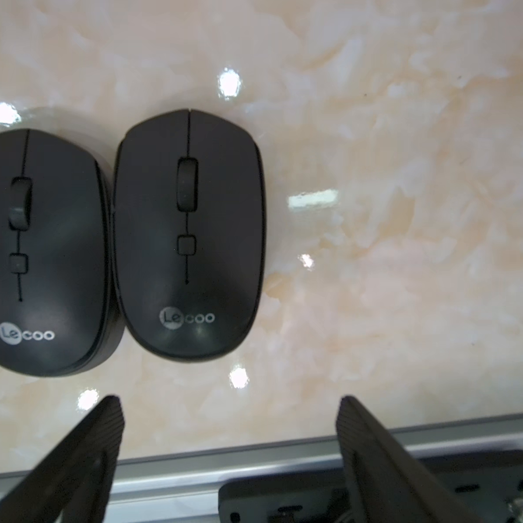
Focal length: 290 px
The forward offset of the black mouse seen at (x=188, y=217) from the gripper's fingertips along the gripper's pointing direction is 34 millimeters.
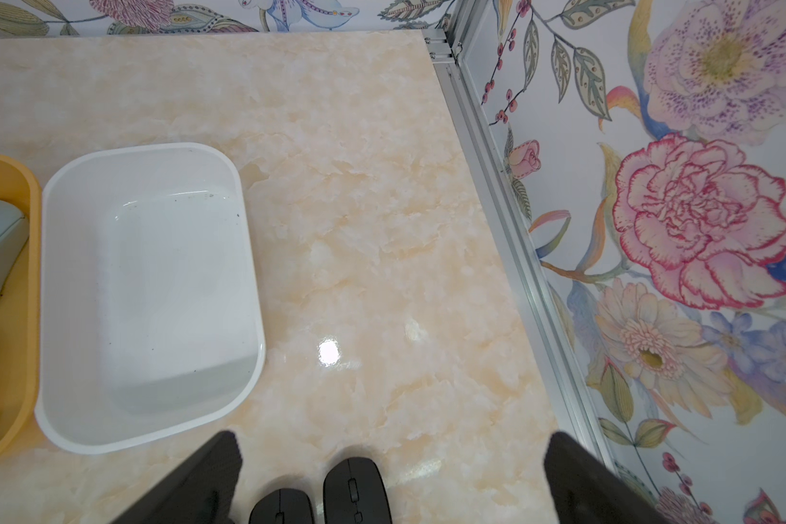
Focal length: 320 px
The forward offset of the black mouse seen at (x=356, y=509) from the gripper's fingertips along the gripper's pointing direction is 104 millimeters.
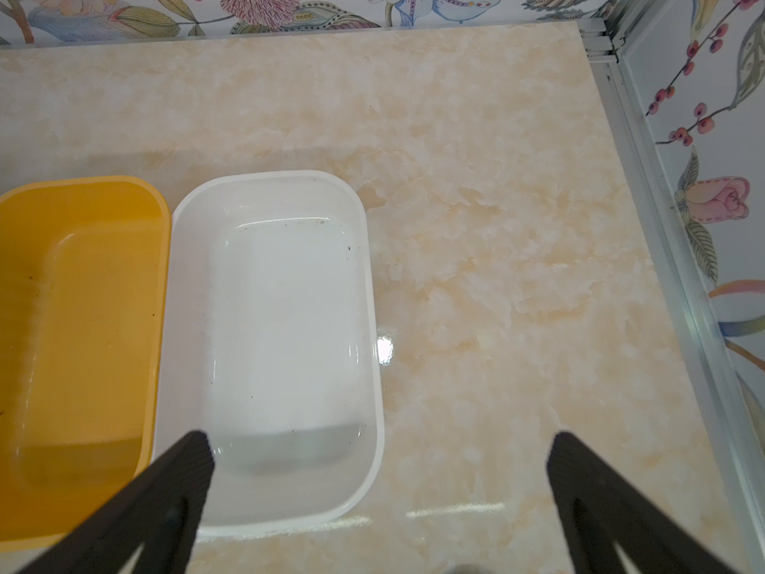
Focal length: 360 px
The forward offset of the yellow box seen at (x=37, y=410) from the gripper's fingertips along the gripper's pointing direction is 151 millimeters.
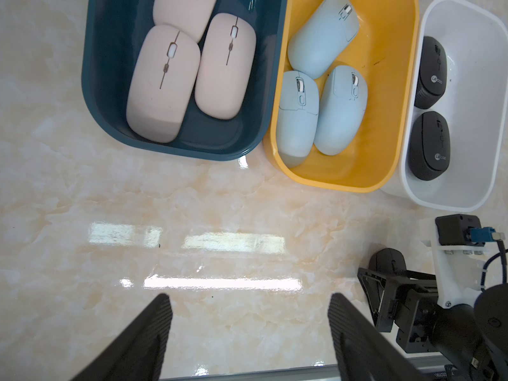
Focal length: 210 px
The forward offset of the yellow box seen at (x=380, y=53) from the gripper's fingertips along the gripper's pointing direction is 273 millimeters.
